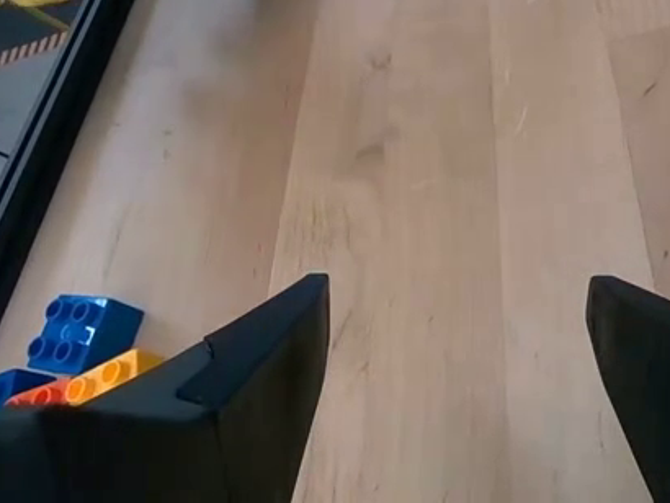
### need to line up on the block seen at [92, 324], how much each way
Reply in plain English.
14.0 cm to the left and 5.8 cm down to line up with the block seen at [92, 324].

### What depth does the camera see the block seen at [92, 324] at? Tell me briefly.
It's 21.0 cm away.

